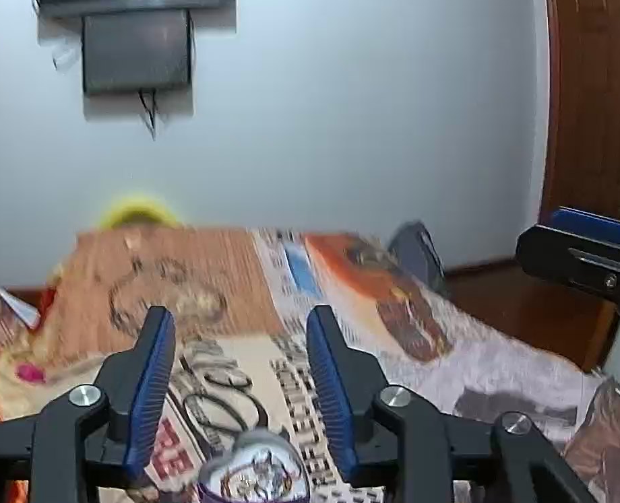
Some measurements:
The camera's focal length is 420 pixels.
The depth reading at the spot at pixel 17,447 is 6 cm.
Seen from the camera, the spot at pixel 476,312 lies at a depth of 187 cm.
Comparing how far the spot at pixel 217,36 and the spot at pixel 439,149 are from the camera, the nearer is the spot at pixel 217,36.
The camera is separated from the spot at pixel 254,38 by 143 cm.
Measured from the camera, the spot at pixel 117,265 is 76 cm away.
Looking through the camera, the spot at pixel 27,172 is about 129 cm away.
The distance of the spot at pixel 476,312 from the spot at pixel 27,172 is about 205 cm.
